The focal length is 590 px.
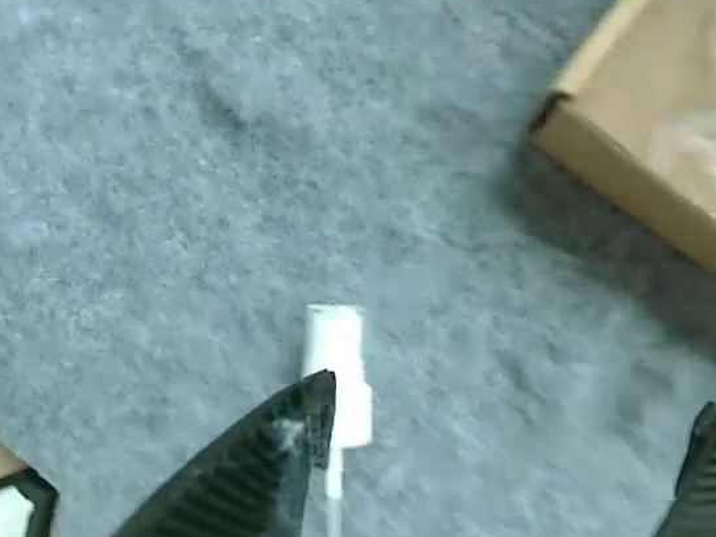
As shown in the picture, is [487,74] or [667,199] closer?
[667,199]

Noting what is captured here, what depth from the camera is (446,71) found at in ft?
0.605

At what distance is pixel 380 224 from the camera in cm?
18.6

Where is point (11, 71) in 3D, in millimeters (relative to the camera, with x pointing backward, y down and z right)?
(-203, -64, -114)

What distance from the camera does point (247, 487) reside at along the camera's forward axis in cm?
9.3

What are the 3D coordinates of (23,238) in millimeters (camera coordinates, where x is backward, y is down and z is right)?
(-202, -10, -109)

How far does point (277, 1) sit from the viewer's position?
19.2cm

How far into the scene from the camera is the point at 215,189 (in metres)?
0.194

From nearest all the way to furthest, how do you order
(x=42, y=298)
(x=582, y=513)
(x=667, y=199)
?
1. (x=667, y=199)
2. (x=582, y=513)
3. (x=42, y=298)

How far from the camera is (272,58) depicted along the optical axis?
19.1 cm

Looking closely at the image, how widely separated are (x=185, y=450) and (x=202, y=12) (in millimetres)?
140

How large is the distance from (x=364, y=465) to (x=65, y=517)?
99 mm

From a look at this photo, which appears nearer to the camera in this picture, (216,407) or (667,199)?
(667,199)

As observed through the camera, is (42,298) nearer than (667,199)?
No

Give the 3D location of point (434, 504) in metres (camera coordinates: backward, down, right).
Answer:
(-0.184, 0.074, 0.024)

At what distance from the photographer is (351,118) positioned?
0.188m

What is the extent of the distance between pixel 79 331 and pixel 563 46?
0.177 metres

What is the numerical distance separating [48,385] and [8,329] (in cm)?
2.3

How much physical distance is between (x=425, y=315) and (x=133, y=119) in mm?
113

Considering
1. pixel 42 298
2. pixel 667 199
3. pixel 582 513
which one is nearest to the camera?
pixel 667 199

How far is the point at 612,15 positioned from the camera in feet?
0.450

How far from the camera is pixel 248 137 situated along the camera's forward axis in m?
0.192

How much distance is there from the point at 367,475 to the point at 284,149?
10.6 cm
